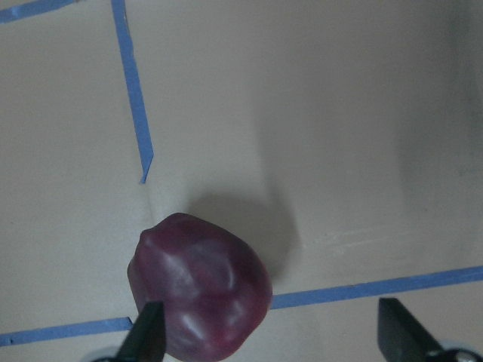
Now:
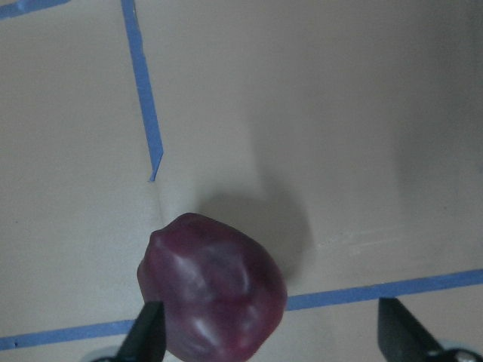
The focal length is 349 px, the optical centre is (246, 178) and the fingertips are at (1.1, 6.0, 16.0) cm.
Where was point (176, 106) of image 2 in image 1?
[167, 110]
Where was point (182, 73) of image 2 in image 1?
[172, 77]
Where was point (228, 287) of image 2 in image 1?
[214, 283]
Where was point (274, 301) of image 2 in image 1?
[258, 297]
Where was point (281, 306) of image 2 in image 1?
[266, 302]
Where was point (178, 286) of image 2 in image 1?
[166, 282]
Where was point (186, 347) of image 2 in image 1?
[173, 341]
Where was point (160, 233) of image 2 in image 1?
[149, 232]
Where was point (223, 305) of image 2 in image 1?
[209, 300]
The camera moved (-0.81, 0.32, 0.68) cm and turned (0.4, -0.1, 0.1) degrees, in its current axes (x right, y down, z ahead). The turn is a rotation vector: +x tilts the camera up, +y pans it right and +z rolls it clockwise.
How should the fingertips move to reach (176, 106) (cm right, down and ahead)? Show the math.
Match in image 1: (167, 110)
Lens distortion: small
Without the rotation = (167, 110) rotated by (-0.4, 0.1, -0.1) degrees = (168, 113)
Parallax in x = 168 - 176 = -8 px, too small to triangulate
Estimated depth ≈ 23.6 cm
Right of the camera = (x - centre x) · depth / focal length = (176 - 246) · 23.6 / 349 = -4.7 cm
Down from the camera = (y - centre y) · depth / focal length = (106 - 178) · 23.6 / 349 = -4.9 cm
From the fingertips = (right, down, depth) - fingertips = (-4.7, -4.9, 23.6) - (1.1, 6.0, 16.0) = (-5.8, -10.9, 7.6) cm
Would closing now pinch that exact spot? no
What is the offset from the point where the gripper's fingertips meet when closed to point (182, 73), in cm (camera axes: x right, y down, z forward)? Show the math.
Match in image 1: (172, 77)
Lens distortion: small
Without the rotation = (172, 77) rotated by (-0.4, 0.1, -0.1) degrees = (173, 80)
Parallax in x = 173 - 182 = -9 px, too small to triangulate
Estimated depth ≈ 23.5 cm
Right of the camera = (x - centre x) · depth / focal length = (182 - 246) · 23.5 / 349 = -4.3 cm
Down from the camera = (y - centre y) · depth / focal length = (73 - 178) · 23.5 / 349 = -7.1 cm
From the fingertips = (right, down, depth) - fingertips = (-4.3, -7.1, 23.5) - (1.1, 6.0, 16.0) = (-5.4, -13.1, 7.5) cm
Would closing now pinch that exact spot? no
